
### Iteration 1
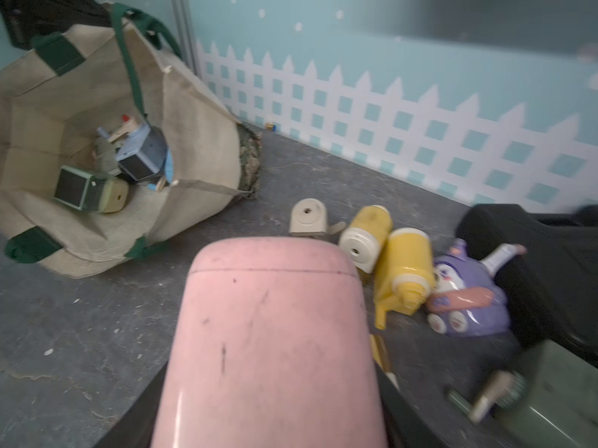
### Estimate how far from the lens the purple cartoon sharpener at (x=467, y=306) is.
Around 11.0 inches

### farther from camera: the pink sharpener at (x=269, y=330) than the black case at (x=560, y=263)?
No

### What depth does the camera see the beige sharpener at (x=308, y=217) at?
Around 13.1 inches


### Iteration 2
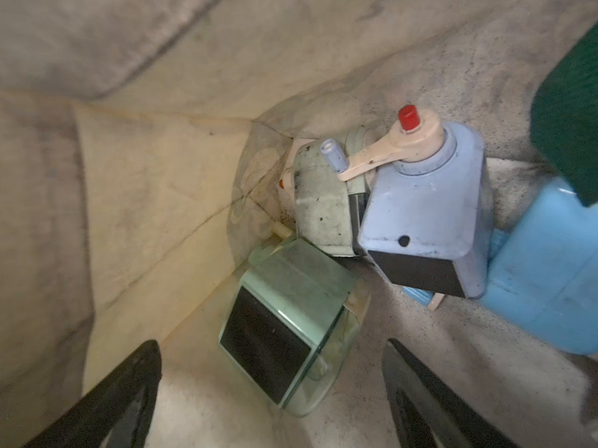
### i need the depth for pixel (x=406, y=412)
Around 3.4 inches

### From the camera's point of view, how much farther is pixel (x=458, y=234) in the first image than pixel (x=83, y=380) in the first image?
Around 6.6 inches

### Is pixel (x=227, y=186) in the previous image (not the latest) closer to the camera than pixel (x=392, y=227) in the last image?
No

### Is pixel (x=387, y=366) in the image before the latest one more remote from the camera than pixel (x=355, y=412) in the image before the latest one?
Yes

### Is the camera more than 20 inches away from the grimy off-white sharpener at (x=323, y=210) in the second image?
No

